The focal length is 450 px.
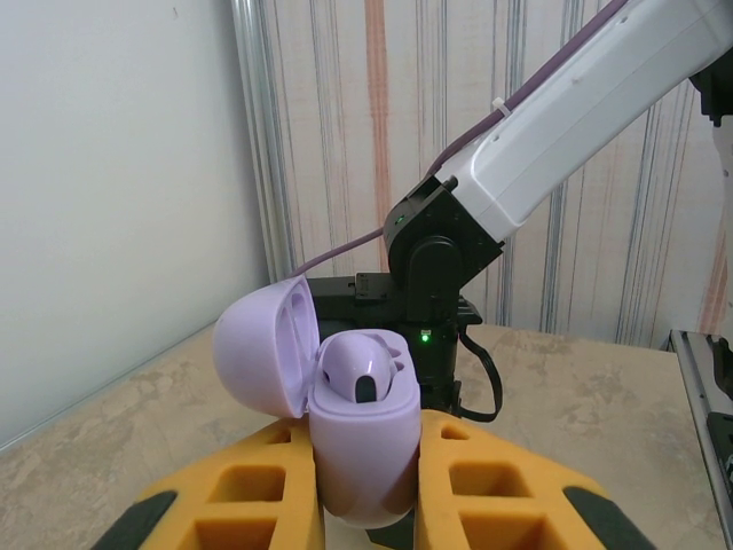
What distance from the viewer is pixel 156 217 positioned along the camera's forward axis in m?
0.77

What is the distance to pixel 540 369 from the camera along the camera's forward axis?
0.60 m

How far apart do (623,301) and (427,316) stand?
0.54 metres

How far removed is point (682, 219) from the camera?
0.63m

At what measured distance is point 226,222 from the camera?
3.022 feet

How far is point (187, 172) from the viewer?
2.687 ft

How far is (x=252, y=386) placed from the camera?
8.1cm

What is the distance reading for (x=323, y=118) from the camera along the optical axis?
2.725ft

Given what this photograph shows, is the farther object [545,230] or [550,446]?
[545,230]

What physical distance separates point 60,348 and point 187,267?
0.837 ft

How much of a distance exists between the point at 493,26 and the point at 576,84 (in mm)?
478

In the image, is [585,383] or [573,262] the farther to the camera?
[573,262]

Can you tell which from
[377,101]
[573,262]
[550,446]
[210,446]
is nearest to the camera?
[550,446]

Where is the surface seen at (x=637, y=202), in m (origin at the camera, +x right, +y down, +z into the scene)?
(0.401, -0.102, 0.644)

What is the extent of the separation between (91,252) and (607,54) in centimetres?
70.7

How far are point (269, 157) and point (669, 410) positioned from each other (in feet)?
2.55

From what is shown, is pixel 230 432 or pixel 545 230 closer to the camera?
pixel 230 432

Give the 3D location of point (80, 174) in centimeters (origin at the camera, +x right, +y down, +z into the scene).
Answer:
(-41.2, -14.3, 64.8)

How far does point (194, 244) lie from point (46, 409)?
357mm

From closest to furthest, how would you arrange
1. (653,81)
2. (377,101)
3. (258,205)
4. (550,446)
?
(653,81), (550,446), (377,101), (258,205)

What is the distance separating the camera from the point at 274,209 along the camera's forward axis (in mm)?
938

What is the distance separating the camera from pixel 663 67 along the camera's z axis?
0.26m

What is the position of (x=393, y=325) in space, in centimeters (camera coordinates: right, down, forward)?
(2.2, 3.8, 31.8)
